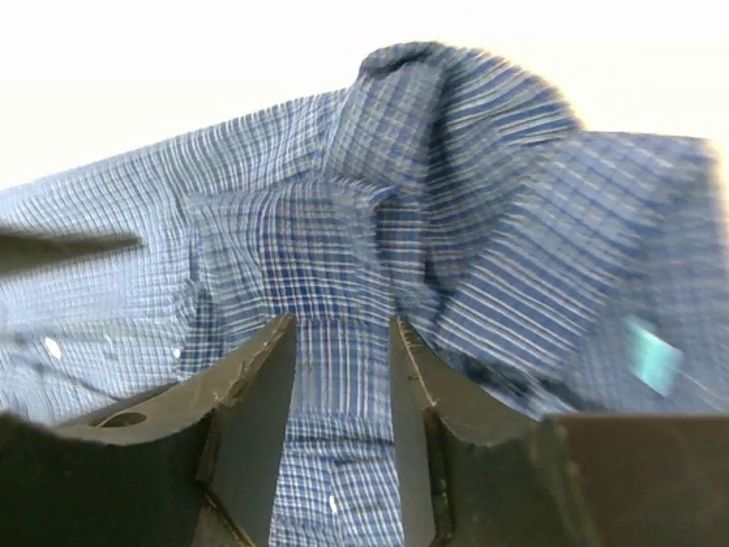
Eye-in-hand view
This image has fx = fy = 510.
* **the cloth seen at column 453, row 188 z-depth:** 24 centimeters.
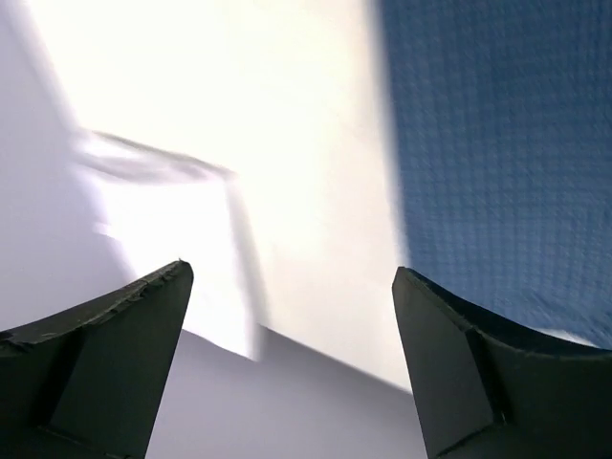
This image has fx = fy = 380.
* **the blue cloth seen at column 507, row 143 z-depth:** 20 centimeters.
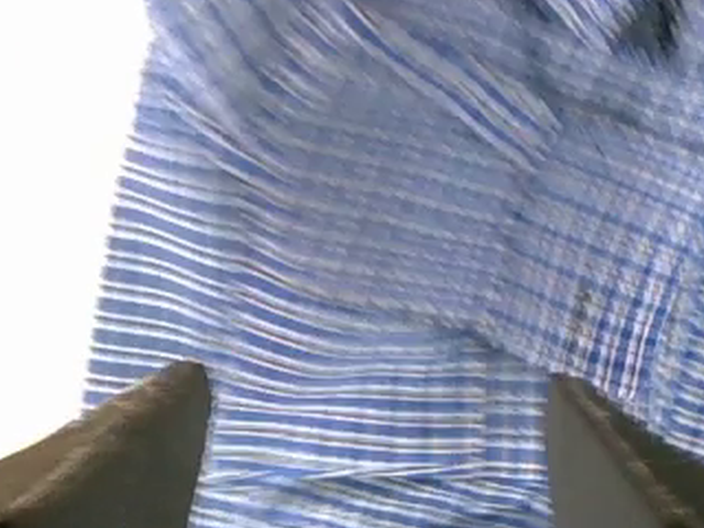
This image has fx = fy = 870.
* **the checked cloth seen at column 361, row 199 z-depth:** 23 centimeters.
